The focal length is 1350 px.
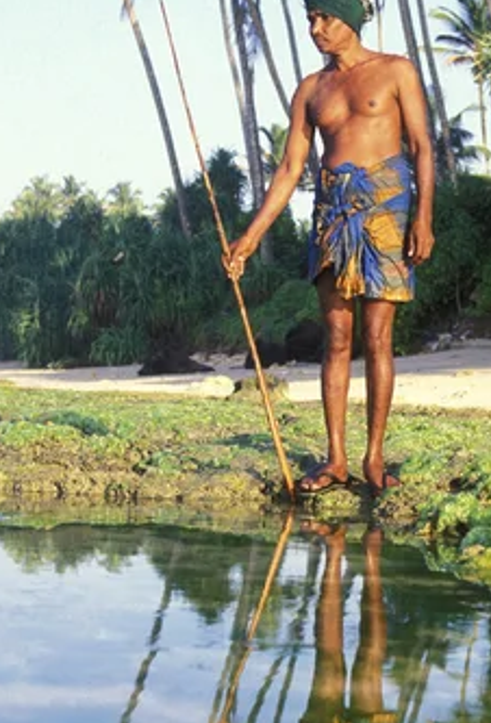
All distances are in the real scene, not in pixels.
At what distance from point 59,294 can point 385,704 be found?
25207mm

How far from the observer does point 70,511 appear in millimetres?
4765

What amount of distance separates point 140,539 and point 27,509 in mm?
886

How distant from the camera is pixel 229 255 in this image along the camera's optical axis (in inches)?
189

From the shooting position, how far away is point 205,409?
848cm

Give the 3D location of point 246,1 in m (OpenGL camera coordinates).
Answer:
(0.04, 8.74, -33.20)

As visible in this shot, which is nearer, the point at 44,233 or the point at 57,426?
the point at 57,426

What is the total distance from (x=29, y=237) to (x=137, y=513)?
85.8 feet

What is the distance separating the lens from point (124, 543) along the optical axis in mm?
3960

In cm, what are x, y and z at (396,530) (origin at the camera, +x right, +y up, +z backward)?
(47, -53, -421)

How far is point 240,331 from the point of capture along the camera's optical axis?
23.0 metres

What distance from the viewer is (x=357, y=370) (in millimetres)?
15335

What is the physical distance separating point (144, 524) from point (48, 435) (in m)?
2.13

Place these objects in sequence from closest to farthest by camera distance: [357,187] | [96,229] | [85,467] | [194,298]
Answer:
1. [357,187]
2. [85,467]
3. [194,298]
4. [96,229]

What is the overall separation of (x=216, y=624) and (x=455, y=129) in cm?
4383

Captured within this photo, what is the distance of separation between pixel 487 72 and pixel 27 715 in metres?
15.0

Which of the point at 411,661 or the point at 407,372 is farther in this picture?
the point at 407,372

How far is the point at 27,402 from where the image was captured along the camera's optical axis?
1015 cm

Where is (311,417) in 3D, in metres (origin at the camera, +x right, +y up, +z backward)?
(0.38, -0.32, -7.73)

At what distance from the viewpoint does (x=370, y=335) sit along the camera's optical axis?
5.02 m

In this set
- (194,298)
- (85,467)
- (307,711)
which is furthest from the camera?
(194,298)

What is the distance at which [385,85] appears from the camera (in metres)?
4.83

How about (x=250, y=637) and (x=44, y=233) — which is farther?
(x=44, y=233)
